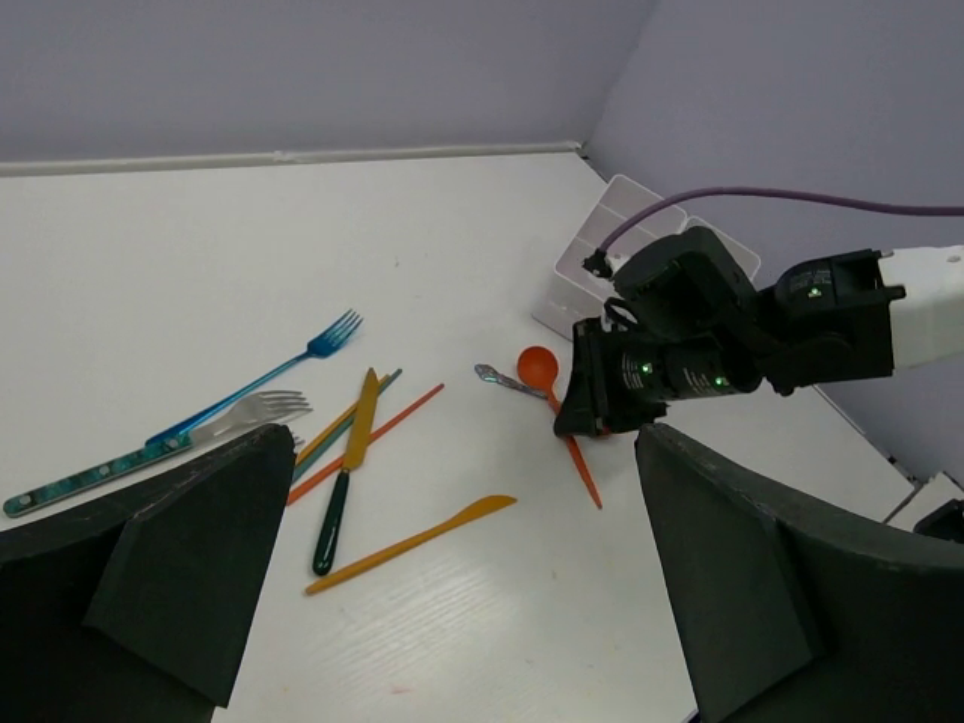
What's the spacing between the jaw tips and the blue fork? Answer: 17.0 in.
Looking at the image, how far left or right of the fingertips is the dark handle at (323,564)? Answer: 4.2 in left.
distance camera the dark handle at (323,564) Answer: 16.1 in.
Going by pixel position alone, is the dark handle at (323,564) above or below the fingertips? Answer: Below.
